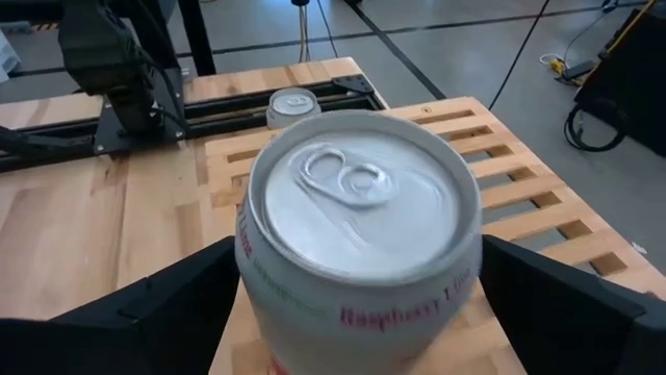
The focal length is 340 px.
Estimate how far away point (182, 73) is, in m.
0.63
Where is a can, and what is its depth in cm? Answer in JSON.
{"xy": [292, 103], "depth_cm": 39.7}
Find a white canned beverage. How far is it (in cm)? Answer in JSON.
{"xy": [359, 223], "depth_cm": 8.0}
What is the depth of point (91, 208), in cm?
43.3
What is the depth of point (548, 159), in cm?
183.4
